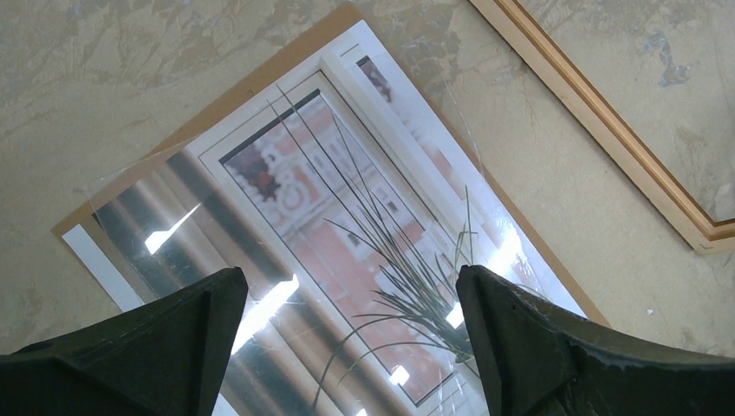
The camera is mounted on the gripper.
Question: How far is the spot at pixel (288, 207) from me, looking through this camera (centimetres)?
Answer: 30.5 cm

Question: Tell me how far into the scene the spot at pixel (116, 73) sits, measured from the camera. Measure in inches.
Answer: 11.6 in

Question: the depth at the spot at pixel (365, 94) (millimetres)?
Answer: 315 mm

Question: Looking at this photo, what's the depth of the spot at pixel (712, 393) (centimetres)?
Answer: 4.6 cm

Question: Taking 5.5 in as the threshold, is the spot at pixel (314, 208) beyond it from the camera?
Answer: Yes

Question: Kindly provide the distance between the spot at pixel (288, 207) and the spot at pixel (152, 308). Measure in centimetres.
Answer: 21.0 cm

